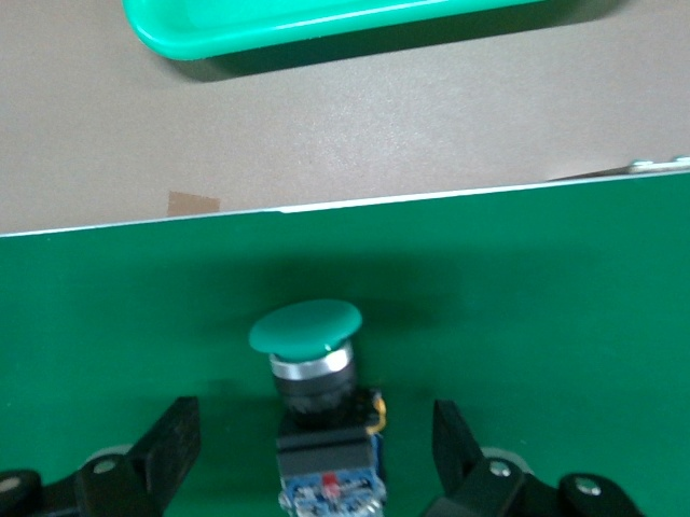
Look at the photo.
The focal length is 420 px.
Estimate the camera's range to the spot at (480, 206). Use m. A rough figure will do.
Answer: Approximately 0.15m.
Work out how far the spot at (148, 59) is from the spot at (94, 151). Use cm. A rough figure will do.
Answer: Approximately 6cm.
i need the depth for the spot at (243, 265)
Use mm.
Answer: Approximately 159mm.
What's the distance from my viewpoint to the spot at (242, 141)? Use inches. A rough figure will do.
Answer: Approximately 9in.
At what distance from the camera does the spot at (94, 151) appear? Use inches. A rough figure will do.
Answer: Approximately 9in.
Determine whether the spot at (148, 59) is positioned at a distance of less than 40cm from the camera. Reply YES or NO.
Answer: YES.
